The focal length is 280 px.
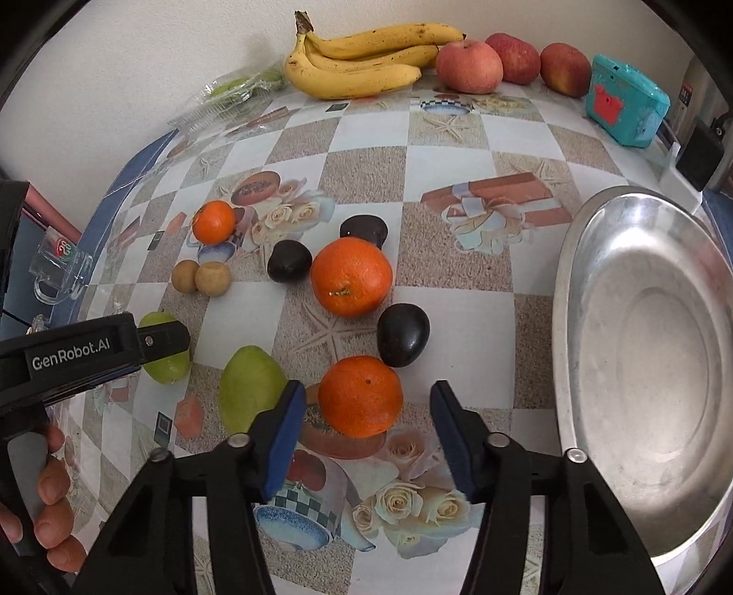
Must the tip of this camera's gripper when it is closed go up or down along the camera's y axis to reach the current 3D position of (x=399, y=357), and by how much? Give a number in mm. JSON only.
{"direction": "up", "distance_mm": 18}

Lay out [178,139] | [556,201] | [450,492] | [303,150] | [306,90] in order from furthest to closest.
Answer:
[178,139], [306,90], [303,150], [556,201], [450,492]

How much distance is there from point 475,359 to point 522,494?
0.274 feet

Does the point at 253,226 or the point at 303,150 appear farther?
the point at 303,150

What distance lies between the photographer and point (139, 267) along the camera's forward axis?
228 millimetres

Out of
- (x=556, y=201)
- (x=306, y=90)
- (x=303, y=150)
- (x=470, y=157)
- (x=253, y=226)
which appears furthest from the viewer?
(x=306, y=90)

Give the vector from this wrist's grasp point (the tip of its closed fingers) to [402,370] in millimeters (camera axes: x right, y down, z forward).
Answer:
(17, -9, 7)

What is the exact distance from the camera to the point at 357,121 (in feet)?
0.716

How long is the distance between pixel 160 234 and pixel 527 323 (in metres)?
0.336

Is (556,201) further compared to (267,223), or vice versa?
(267,223)

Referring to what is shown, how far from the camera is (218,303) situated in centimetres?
17.9

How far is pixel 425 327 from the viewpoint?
0.121 meters

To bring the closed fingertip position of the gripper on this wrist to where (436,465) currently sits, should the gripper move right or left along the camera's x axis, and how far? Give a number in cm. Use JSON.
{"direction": "right", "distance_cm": 3.3}

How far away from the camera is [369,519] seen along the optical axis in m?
0.111

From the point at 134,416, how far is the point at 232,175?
0.797 feet

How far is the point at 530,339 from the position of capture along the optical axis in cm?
12.6

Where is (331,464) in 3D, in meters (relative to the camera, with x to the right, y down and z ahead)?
(-0.016, 0.075, 0.125)

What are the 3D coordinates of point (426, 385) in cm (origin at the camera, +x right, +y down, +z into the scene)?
(3.0, 3.4, 13.1)

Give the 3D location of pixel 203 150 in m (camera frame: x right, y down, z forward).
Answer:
(-0.216, -0.219, 0.282)

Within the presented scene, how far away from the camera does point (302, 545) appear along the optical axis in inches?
4.34

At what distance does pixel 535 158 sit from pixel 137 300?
37.6 cm

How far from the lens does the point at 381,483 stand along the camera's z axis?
11.7 centimetres

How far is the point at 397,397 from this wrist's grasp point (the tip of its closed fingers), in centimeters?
2.1

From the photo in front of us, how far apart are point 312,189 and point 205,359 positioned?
0.479ft

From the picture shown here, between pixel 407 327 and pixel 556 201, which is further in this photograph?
pixel 556 201

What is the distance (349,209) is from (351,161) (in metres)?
0.052

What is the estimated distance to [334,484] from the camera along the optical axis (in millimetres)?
121
